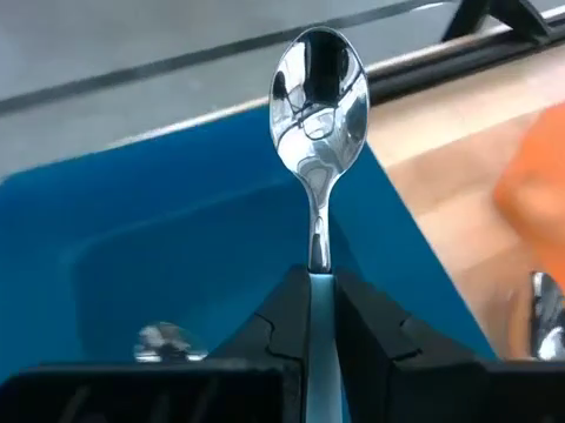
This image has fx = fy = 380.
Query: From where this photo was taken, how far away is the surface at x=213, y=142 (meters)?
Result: 0.21
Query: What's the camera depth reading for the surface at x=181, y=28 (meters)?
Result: 1.60
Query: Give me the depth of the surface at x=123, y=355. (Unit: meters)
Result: 0.20
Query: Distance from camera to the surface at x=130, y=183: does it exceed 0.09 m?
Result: Yes
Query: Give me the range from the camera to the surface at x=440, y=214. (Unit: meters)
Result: 0.26
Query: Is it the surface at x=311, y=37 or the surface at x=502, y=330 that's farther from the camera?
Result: surface at x=502, y=330
